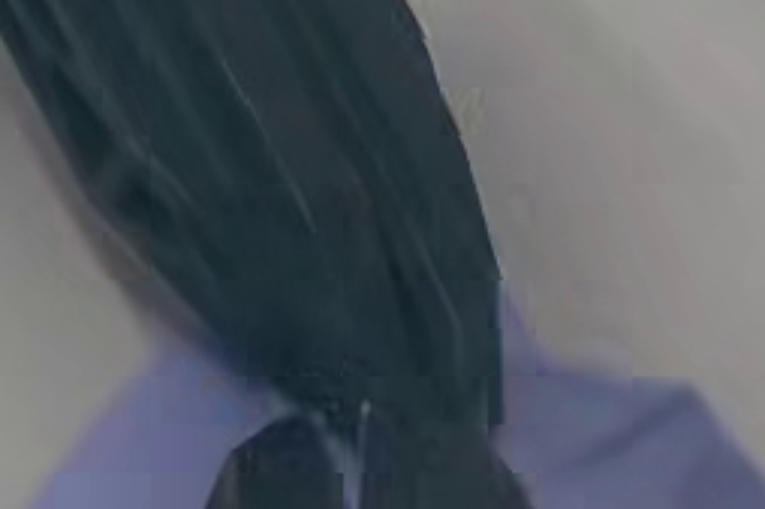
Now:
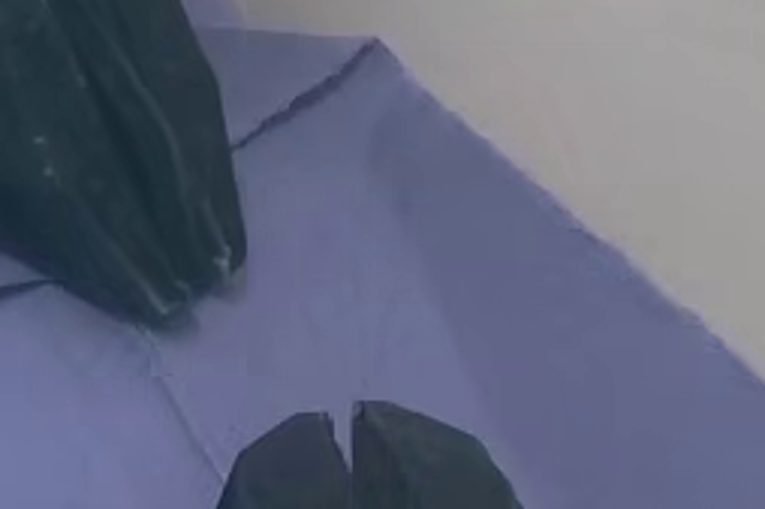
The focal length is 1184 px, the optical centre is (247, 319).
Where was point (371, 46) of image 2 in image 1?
[687, 396]
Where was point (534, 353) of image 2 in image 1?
out of view
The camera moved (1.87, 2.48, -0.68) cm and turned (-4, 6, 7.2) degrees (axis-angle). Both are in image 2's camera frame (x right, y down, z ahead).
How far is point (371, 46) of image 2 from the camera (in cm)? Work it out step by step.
In image 1: (687, 396)
Lens distortion: small
With the camera's turn undone = (687, 396) rotated by (4, -6, -7.2) degrees = (552, 266)
Parallax in y = 266 - 46 = 220 px
Pixels from centre = 266 - 319 = -53 px
Depth = (focal length * move down - pixels from centre * move ahead) / parallax = (1184 * 2.48 - (-53) * (-0.68)) / 220 = (2936.32 - 36.04) / 220 = 2900.28 / 220 = 13.2 cm
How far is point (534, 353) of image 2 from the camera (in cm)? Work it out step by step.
In image 1: out of view, so can't triangulate
Depth ~ 11.0 cm
